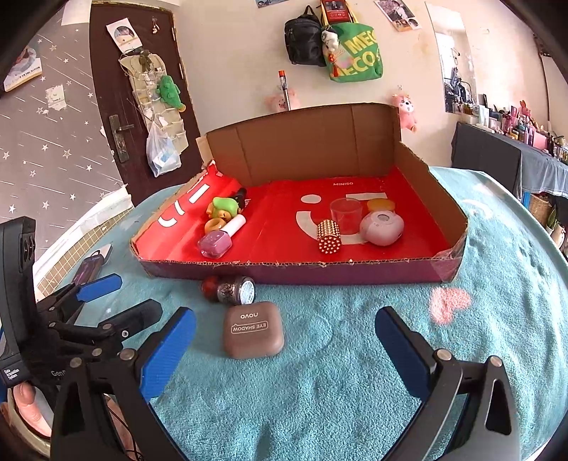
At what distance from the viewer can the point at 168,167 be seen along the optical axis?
1.000 metres

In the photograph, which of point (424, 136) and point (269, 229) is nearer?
point (269, 229)

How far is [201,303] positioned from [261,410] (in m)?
0.128

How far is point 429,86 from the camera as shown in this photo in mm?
858

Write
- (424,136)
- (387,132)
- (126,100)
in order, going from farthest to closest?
1. (424,136)
2. (126,100)
3. (387,132)

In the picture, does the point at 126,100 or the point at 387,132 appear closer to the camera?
the point at 387,132

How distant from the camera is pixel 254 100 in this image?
1.174 m

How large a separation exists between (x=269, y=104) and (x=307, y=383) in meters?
1.436

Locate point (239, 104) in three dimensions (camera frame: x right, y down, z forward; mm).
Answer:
(-305, -944, 1204)

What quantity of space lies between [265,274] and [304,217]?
128mm

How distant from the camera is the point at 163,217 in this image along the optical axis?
0.283 m

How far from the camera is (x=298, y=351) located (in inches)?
6.03

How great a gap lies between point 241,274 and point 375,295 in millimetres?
124

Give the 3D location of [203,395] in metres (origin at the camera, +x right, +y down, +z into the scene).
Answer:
(-0.063, 0.115, 0.130)

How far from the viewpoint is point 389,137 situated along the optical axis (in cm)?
30.7

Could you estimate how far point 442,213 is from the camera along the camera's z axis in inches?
6.68

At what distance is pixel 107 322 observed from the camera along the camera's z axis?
0.100 metres

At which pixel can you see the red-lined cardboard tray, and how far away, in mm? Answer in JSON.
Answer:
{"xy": [355, 275], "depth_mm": 173}
